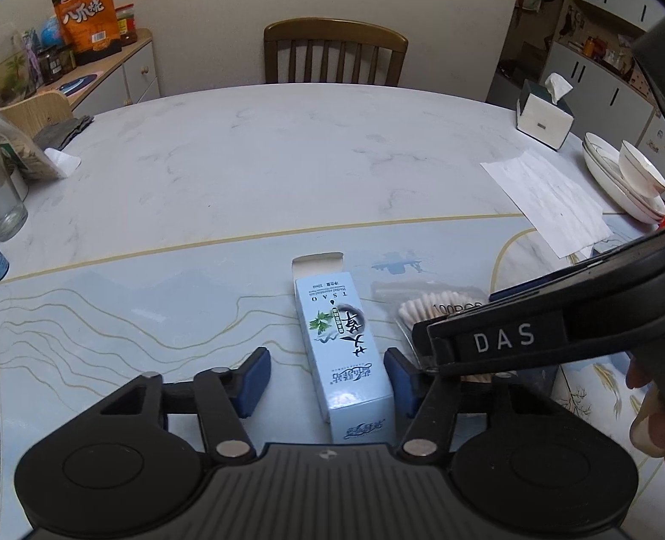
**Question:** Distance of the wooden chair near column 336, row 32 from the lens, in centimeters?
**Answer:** ~80.2 centimeters

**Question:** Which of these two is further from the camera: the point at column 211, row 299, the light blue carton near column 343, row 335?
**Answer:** The point at column 211, row 299

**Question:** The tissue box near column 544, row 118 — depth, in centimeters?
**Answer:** ~38.7 centimeters

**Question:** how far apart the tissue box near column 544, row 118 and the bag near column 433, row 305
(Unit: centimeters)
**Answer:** ~44.4 centimeters

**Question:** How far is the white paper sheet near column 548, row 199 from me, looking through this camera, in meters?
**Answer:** ~0.301 meters

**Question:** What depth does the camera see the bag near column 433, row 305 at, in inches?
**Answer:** ~6.7 inches

